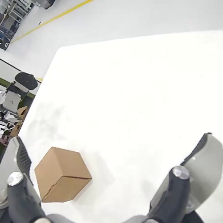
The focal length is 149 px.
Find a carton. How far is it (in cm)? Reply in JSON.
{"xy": [62, 173], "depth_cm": 27.9}
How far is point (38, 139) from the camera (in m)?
0.540
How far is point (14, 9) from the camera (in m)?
4.412
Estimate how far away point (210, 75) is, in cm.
22.8
